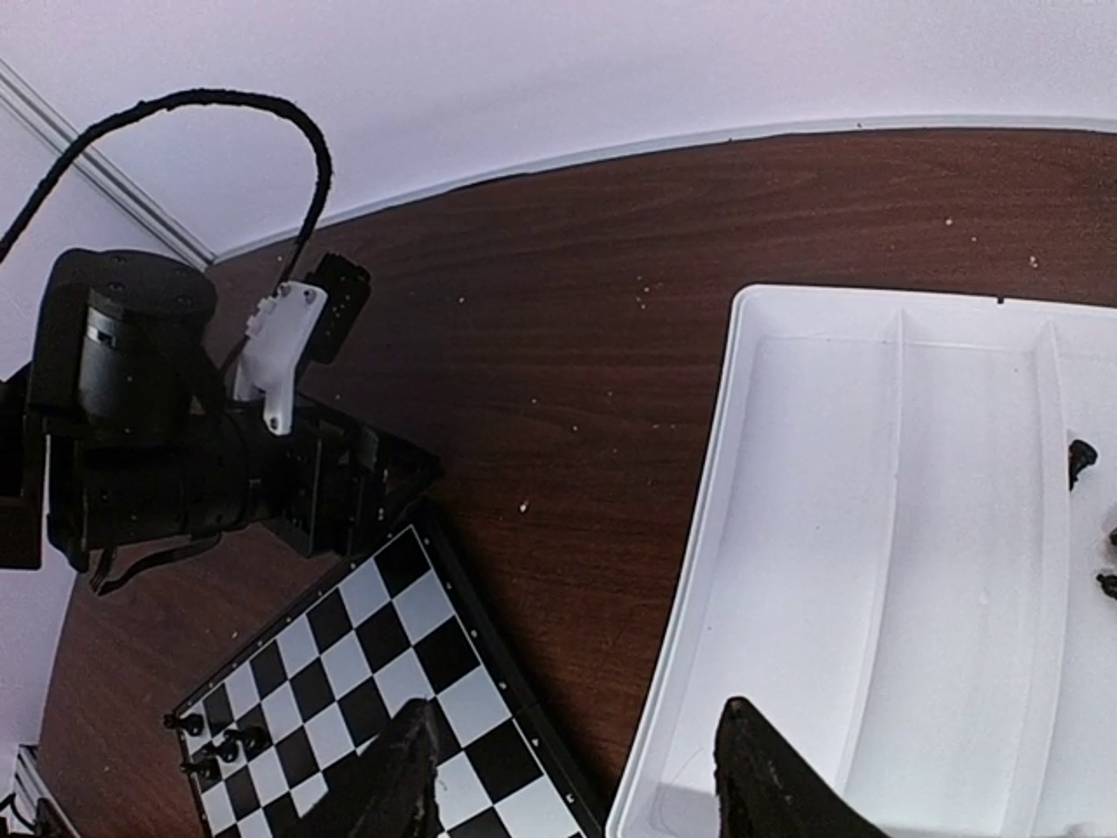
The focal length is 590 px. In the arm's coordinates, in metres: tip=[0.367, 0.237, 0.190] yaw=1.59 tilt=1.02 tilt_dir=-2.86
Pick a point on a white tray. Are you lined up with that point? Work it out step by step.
White tray: at (894, 550)
Going straight down, the gripper lands at: (734, 728)
Offset right in the picture ≈ 0.082 m
Offset up in the picture ≈ 0.068 m
Picture right, in the arm's axes = (cos(yaw), sin(yaw)) = (cos(1.59), sin(1.59)) = (-0.019, 1.000)
Picture up, in the arm's axes = (-sin(yaw), cos(yaw)) = (-1.000, -0.019)
Move = offset right × picture right + offset up × picture up = 0.082 × (-0.019, 1.000) + 0.068 × (-1.000, -0.019) = (-0.070, 0.081) m
New position = tip + move = (0.367, 0.237) + (-0.070, 0.081) = (0.297, 0.318) m
Distance to move = √((-0.070)² + 0.081²) = 0.107 m
Lined up (within 0.02 m)? 0.107 ≥ 0.02, so no
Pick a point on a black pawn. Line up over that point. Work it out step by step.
Black pawn: at (192, 723)
Going straight down, the gripper lands at: (734, 728)
Offset right in the picture ≈ -0.357 m
Offset up in the picture ≈ -0.018 m
Picture right, in the arm's axes = (cos(yaw), sin(yaw)) = (cos(1.59), sin(1.59)) = (-0.019, 1.000)
Picture up, in the arm's axes = (-sin(yaw), cos(yaw)) = (-1.000, -0.019)
Move = offset right × picture right + offset up × picture up = -0.357 × (-0.019, 1.000) + (-0.018) × (-1.000, -0.019) = (0.025, -0.357) m
New position = tip + move = (0.367, 0.237) + (0.025, -0.357) = (0.392, -0.120) m
Distance to move = √(0.025² + (-0.357)²) = 0.358 m
Lined up to begin with (within 0.02 m)? 0.358 ≥ 0.02, so no
